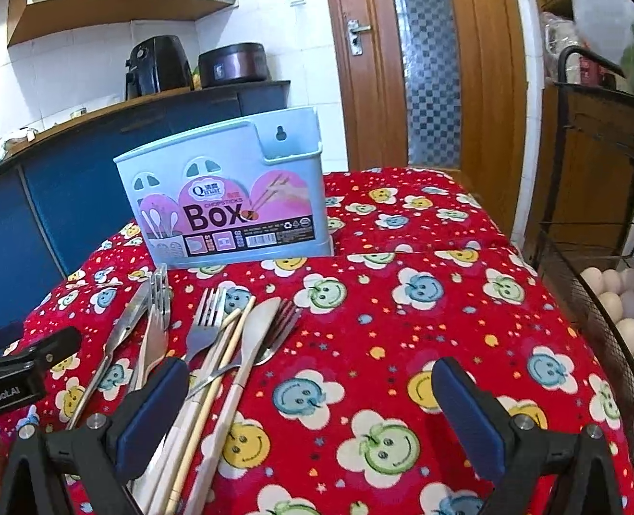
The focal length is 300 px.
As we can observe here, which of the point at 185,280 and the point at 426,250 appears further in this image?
the point at 426,250

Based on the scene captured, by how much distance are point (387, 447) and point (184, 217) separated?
0.772 ft

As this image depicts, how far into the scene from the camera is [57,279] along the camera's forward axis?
1.587 ft

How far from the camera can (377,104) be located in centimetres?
120.4

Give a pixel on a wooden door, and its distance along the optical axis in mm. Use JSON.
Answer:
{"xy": [422, 51], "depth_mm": 999}

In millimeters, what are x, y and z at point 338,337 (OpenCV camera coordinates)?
(14, 51, 186)

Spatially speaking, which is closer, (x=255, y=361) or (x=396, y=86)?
(x=255, y=361)

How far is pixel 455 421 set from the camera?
3.23 inches

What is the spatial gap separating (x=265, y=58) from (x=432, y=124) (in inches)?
32.34

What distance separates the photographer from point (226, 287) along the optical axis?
242mm

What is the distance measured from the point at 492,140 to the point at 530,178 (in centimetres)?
26.2

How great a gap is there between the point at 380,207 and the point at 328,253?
131 mm

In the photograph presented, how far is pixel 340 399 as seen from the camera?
0.479 feet

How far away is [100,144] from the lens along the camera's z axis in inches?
21.23

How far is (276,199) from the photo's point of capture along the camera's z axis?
0.241 metres

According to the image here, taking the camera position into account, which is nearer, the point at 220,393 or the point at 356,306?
the point at 220,393

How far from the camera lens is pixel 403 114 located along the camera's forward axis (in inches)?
46.83

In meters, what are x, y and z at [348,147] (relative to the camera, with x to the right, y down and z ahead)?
(0.155, -0.539, 1.366)
